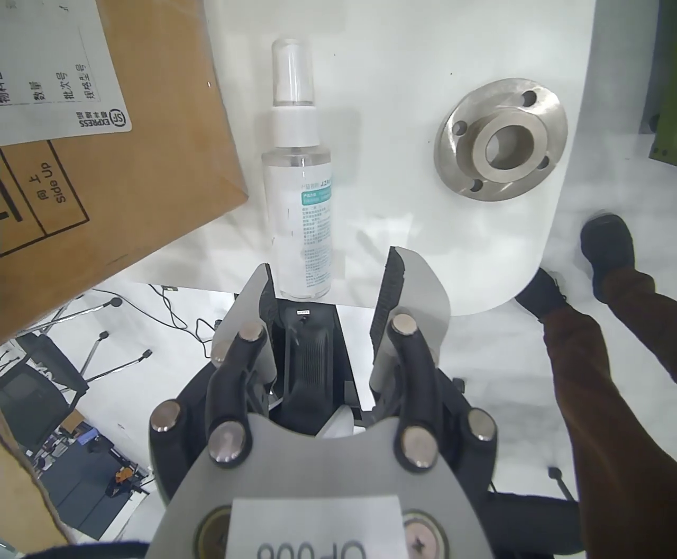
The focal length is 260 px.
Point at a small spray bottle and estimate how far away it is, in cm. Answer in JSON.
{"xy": [297, 169], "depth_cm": 13.0}
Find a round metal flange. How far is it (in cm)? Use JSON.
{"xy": [501, 140], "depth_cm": 11.4}
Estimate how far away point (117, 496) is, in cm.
364.9
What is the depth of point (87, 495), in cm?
335.1
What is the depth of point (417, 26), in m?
0.110
